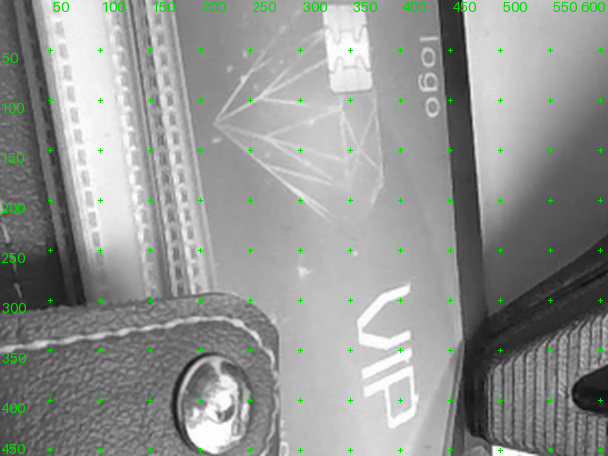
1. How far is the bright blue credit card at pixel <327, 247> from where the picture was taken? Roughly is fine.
Approximately 10 cm.
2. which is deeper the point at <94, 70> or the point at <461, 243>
The point at <461, 243>.
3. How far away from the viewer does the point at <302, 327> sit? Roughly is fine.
Approximately 10 cm.
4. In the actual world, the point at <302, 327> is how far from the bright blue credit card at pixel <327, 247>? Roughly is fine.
Approximately 1 cm.
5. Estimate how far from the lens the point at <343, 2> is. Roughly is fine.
Approximately 10 cm.
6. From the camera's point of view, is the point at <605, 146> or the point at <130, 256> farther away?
The point at <605, 146>.
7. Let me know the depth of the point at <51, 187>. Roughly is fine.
Approximately 8 cm.
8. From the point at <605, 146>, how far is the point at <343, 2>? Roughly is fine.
Approximately 7 cm.
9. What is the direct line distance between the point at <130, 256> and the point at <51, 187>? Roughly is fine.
Approximately 1 cm.
